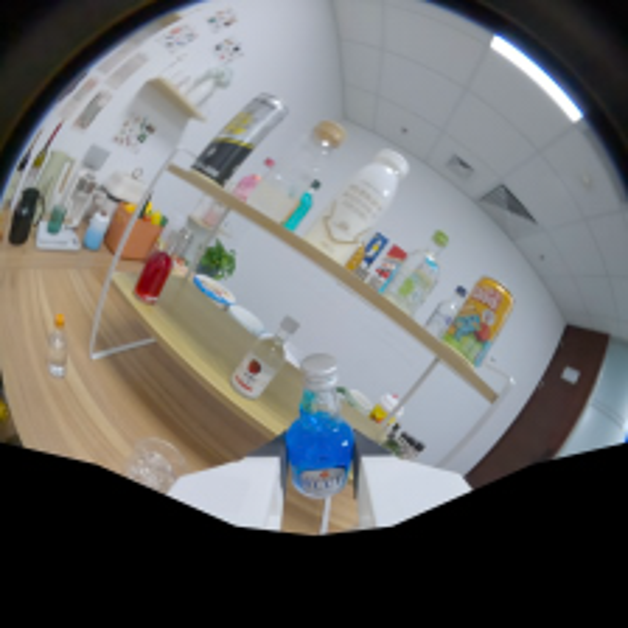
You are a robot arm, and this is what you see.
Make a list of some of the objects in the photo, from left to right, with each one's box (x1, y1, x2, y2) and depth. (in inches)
1. brown box: [104, 205, 163, 261], 24.6 in
2. clear drinking glass: [126, 437, 188, 493], 7.7 in
3. red liquid bottle: [135, 230, 191, 306], 10.0 in
4. green potted plant: [196, 238, 235, 280], 54.8 in
5. white bottle: [233, 317, 300, 398], 9.5 in
6. clear glass bottle: [233, 157, 275, 202], 13.2 in
7. clear glass bottle: [250, 121, 345, 221], 9.2 in
8. clear glass bottle: [283, 179, 320, 233], 13.2 in
9. white bottle: [306, 149, 409, 266], 8.5 in
10. bottle with green cap: [384, 230, 449, 317], 8.5 in
11. white bottle: [426, 286, 465, 339], 12.3 in
12. yellow drink can: [443, 278, 513, 367], 7.9 in

